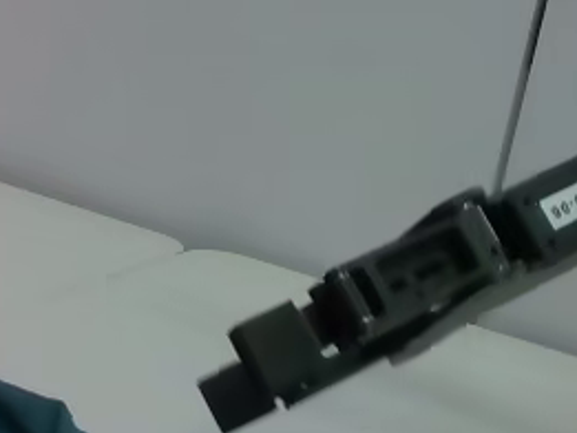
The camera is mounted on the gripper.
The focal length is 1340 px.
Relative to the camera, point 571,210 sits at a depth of 17.3 inches.
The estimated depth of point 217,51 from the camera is 35.1 inches.
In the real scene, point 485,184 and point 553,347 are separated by 4.3 inches, point to point.
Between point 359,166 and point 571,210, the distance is 17.0 inches.
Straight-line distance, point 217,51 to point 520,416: 13.1 inches.
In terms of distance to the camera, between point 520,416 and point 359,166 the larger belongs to point 359,166.
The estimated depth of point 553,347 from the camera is 32.9 inches.
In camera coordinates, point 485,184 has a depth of 33.0 inches.
